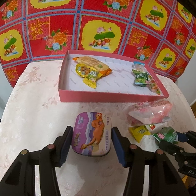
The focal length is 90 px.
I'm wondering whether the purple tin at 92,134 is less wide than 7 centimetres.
yep

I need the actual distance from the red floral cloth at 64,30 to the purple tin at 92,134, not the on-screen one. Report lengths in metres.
About 0.259 metres.

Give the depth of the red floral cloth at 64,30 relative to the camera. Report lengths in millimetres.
The red floral cloth at 64,30 sits about 188 millimetres away.

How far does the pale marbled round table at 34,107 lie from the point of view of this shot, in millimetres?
Around 152 millimetres.

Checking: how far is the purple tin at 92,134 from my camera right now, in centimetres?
The camera is 10.6 centimetres from the purple tin at 92,134.

